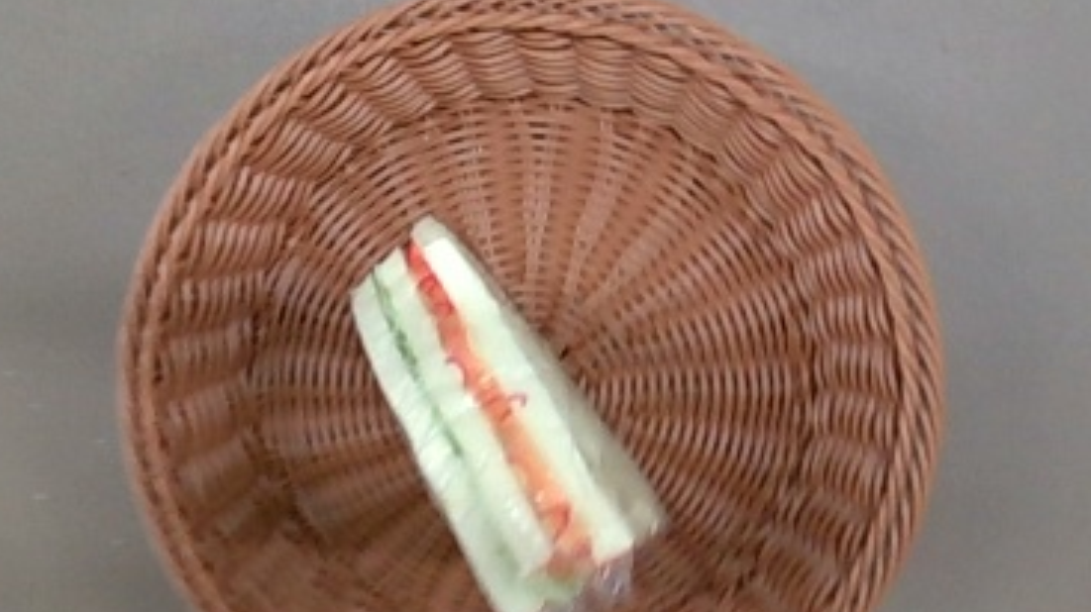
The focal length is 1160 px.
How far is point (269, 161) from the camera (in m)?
0.414
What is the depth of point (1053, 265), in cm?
45.3
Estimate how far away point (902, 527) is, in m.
0.412
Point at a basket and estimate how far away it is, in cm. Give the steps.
Position in the image: (676, 209)
Endpoints: (123, 384), (937, 384)
Span in pixels = 937 - 123 = 814 px
Actual span ≈ 29.2 cm
Depth = focal length * actual span / span in pixels = 1160 * 29.2 / 814 = 41.6 cm
